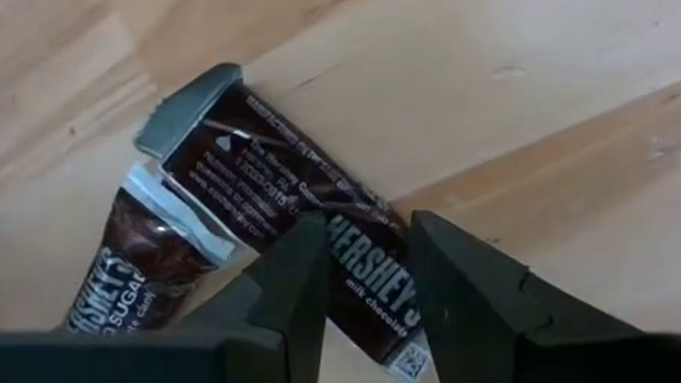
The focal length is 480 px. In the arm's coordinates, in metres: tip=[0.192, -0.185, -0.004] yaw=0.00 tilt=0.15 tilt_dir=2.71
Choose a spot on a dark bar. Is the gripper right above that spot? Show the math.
Dark bar: at (294, 202)
Spot straight below the gripper: (372, 231)
Error right in the image ≈ -0.017 m
Error up in the image ≈ 0.007 m
Image right, in the arm's axes = (cos(yaw), sin(yaw)) = (cos(0.00), sin(0.00)) = (1.000, 0.000)
Image up, in the arm's axes = (-sin(yaw), cos(yaw)) = (0.000, 1.000)
Move = error right · image right + error up · image up = -0.017 · (1.000, 0.000) + 0.007 · (0.000, 1.000) = (-0.017, 0.007) m
Target = tip + move = (0.192, -0.185) + (-0.017, 0.007) = (0.175, -0.178) m
Distance to move = √((-0.017)² + 0.007²) = 0.018 m
Lined up (within 0.02 m)? 0.018 < 0.02, so yes
